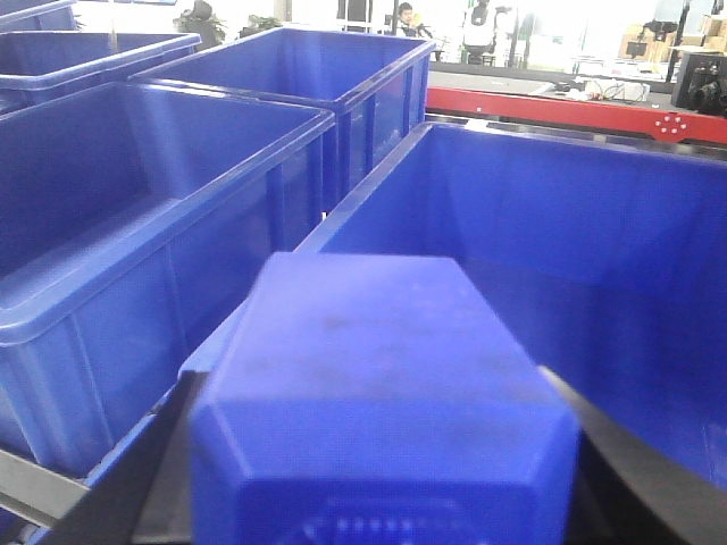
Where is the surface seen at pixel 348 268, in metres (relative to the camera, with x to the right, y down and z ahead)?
(-0.003, 0.003, 0.107)

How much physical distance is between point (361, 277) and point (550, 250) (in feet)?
1.96

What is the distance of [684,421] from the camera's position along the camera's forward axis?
18.83 inches

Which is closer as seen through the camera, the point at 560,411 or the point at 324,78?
the point at 560,411

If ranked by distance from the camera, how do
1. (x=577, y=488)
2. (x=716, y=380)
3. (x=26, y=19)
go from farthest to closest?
(x=26, y=19), (x=716, y=380), (x=577, y=488)

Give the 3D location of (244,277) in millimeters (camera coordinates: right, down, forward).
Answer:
(-124, 27, 579)

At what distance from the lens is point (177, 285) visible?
475 mm

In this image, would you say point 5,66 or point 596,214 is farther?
point 5,66

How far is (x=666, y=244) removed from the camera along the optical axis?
0.60m

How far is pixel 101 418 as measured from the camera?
1.430 feet

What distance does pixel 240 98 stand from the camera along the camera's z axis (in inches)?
29.39

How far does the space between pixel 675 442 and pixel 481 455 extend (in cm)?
48.5

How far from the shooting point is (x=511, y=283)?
65.9 centimetres

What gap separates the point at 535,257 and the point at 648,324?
0.460 feet

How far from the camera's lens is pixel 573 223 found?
0.63 m

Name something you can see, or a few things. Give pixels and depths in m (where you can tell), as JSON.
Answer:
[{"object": "blue bin", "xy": [568, 227], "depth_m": 0.638}, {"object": "red-edged bench", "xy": [568, 108]}]

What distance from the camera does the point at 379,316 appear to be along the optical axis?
90mm

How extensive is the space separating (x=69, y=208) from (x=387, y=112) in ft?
1.61
